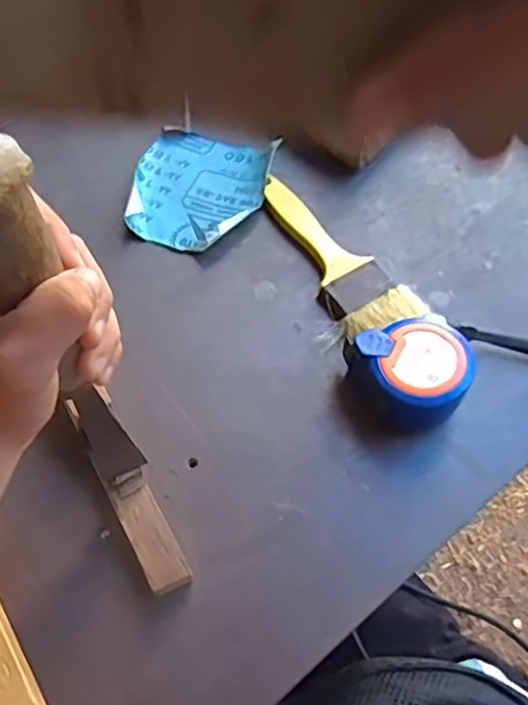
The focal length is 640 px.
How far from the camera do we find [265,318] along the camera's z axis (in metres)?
0.449

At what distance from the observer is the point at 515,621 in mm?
1034

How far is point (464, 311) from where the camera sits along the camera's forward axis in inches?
18.06

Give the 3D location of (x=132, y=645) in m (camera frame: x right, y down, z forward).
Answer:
(-0.073, 0.163, 0.338)

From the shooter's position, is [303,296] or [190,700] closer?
[190,700]

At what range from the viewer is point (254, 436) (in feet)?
1.330

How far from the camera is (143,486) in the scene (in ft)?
1.190

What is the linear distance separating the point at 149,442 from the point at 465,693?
249 mm

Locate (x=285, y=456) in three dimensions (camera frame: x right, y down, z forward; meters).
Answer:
(0.012, 0.065, 0.399)

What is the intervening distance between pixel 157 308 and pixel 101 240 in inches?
2.53

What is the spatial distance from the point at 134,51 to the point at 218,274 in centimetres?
31.3

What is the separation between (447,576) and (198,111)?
103.3 cm

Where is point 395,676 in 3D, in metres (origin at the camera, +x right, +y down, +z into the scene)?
(0.083, 0.208, 0.406)

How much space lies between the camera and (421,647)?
0.490 meters

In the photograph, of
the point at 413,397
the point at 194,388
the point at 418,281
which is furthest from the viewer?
the point at 418,281

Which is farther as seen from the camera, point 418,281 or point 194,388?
point 418,281

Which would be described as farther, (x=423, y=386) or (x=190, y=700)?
(x=423, y=386)

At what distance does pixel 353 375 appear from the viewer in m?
0.422

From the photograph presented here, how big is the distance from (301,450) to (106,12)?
0.965 feet

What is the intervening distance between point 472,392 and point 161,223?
247 mm

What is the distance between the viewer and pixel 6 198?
7.23 inches

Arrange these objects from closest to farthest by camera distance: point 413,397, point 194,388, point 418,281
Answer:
point 413,397
point 194,388
point 418,281

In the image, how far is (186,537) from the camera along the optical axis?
367mm
